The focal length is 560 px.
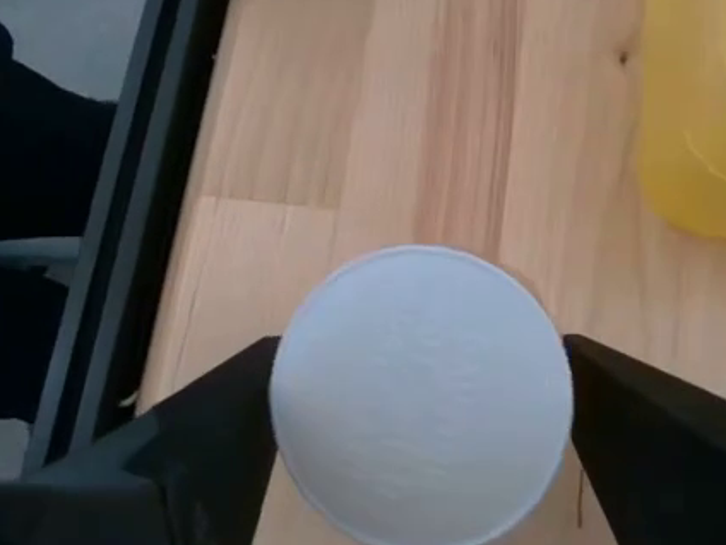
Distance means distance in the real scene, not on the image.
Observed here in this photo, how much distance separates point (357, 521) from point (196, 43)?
6.28 inches

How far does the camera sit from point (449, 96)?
16.2 cm

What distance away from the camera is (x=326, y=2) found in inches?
6.91

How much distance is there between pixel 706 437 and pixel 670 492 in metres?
0.012

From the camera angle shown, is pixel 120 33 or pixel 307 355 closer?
pixel 307 355

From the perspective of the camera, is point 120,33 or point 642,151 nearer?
point 642,151

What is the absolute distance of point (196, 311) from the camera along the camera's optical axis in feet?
0.525

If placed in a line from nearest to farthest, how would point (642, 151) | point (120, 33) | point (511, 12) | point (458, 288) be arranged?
point (458, 288), point (642, 151), point (511, 12), point (120, 33)

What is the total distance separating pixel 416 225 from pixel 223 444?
3.76 inches

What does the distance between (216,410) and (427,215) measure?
0.096m

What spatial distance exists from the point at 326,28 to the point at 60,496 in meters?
0.162

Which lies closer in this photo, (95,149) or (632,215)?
(632,215)

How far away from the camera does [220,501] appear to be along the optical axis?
73 millimetres

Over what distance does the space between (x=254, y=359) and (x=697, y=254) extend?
4.61 inches

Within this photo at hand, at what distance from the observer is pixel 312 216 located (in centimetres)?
16.0

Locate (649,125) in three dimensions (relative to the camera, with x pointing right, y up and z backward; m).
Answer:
(0.074, 0.038, -0.138)

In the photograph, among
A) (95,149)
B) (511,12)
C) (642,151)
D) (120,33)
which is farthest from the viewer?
(120,33)

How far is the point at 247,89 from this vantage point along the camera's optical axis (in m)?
0.173

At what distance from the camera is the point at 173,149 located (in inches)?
6.77

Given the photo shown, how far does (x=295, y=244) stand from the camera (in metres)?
0.160

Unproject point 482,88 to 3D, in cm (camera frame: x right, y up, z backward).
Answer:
(3.5, 5.4, -16.1)

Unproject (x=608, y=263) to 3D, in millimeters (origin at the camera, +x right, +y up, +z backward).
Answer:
(65, 2, -143)

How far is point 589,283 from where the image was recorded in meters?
0.143
